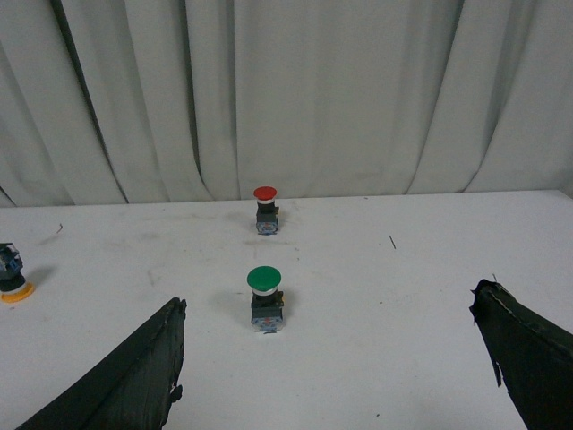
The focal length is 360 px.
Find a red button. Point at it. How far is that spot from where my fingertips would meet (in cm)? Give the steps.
Where the fingertips would meet: pixel (314, 299), depth: about 10.0 cm
Red button: pixel (263, 193), depth: about 57.3 cm
Forward = object depth - fingertip depth = 57.3 - 10.0 = 47.3 cm
Right of the fingertips: about -4.5 cm
Down from the fingertips: about -6.5 cm
Straight-line distance = sqrt(forward^2 + right^2 + down^2) = sqrt(47.3^2 + (-4.5)^2 + (-6.5)^2) = 48.0 cm
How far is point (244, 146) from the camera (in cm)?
62.7
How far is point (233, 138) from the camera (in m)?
0.622
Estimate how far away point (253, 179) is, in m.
0.676
